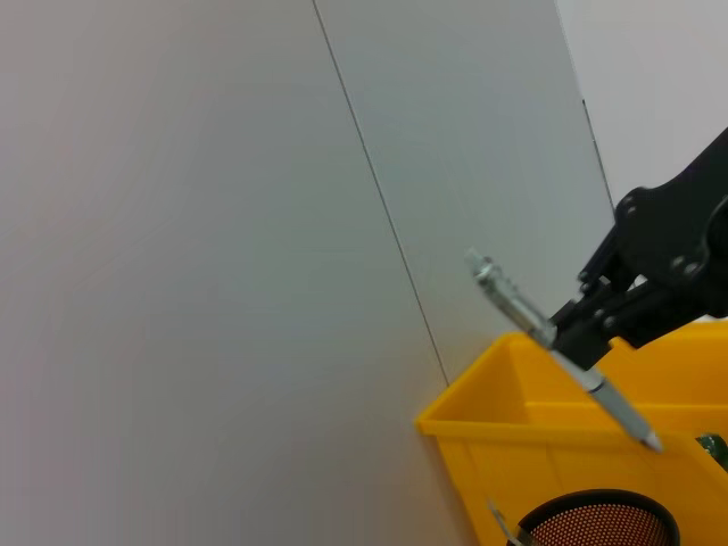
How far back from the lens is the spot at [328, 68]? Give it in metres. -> 0.45 metres.
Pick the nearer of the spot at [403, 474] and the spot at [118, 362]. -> The spot at [118, 362].
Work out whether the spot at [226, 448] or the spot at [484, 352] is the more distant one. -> The spot at [484, 352].
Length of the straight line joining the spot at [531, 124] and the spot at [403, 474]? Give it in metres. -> 0.37 metres.
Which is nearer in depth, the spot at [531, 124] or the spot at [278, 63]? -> The spot at [278, 63].
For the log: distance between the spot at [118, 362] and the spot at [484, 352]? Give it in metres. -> 0.32 metres.
